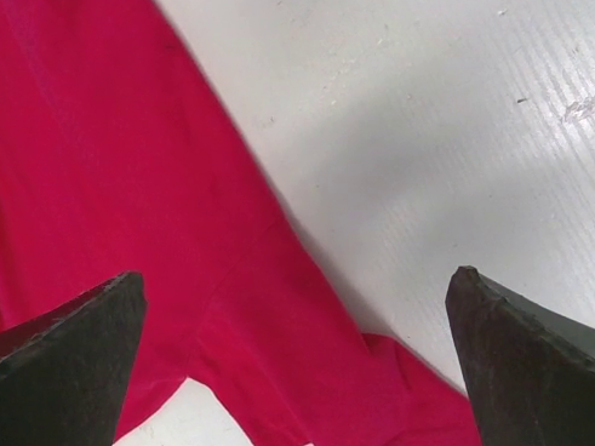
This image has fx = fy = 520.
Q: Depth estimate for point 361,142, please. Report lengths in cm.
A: 25.4 centimeters
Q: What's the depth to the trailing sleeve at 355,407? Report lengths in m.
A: 0.263 meters
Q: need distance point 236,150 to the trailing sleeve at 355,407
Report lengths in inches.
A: 5.7 inches
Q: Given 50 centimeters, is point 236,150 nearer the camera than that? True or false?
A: true
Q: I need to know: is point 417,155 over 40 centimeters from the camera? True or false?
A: false
